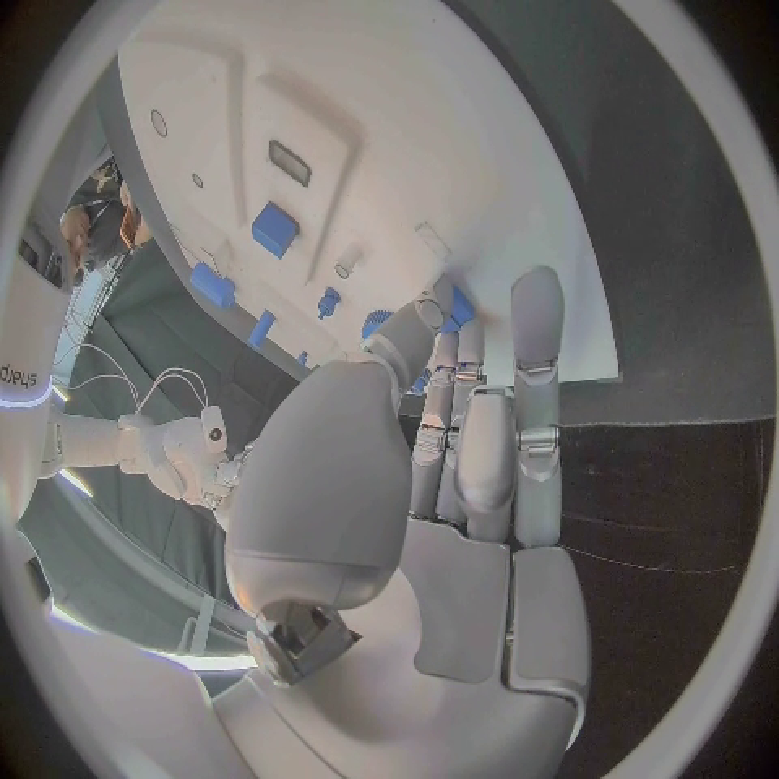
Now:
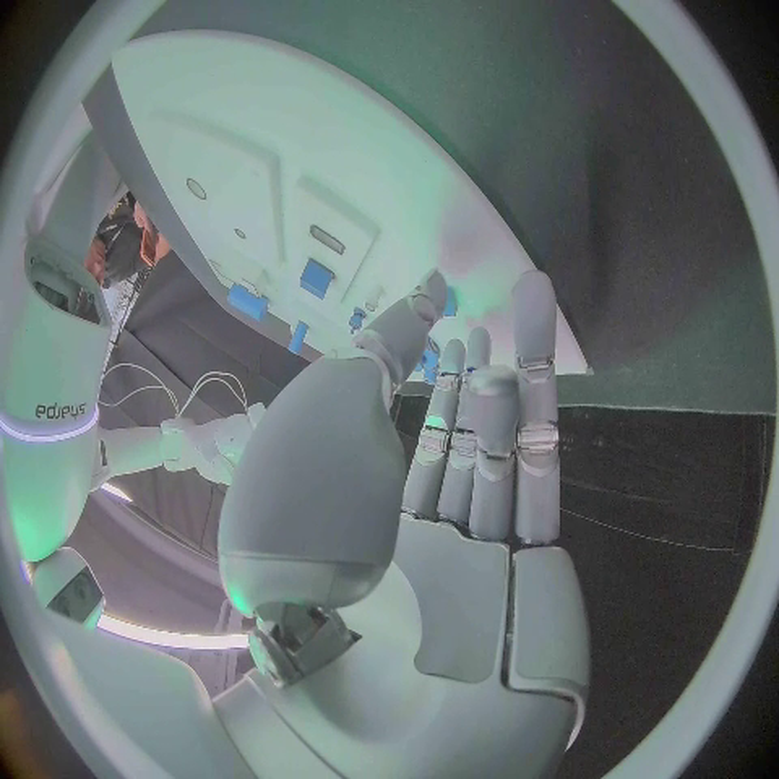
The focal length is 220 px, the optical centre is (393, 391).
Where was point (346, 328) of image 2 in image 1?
[315, 316]
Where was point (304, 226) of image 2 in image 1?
[262, 147]
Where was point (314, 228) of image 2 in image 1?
[273, 145]
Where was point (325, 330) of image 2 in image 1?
[293, 323]
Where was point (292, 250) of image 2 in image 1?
[253, 199]
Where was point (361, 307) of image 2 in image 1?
[333, 283]
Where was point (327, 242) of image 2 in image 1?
[289, 168]
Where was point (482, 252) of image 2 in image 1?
[509, 175]
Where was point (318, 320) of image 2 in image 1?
[285, 308]
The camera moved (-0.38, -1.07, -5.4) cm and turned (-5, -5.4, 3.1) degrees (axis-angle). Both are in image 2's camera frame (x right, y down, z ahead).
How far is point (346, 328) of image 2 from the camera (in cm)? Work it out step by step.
In image 1: (315, 316)
Lens distortion: too large to triangulate
Estimated depth ≈ 27.5 cm
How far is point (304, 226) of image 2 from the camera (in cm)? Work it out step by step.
In image 1: (262, 147)
Lens distortion: too large to triangulate
Estimated depth ≈ 12.1 cm
